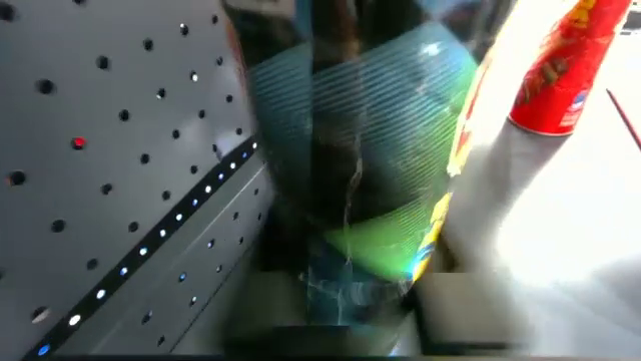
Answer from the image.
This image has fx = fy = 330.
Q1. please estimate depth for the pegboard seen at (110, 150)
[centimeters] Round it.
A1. 14 centimeters.

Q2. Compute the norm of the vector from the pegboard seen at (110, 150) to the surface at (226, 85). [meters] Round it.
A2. 0.09 meters.

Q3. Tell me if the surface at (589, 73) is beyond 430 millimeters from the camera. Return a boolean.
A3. False

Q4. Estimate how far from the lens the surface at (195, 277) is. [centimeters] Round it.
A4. 20 centimeters.

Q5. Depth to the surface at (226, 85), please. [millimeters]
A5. 207 millimeters.

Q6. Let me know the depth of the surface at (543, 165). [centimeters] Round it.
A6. 32 centimeters.

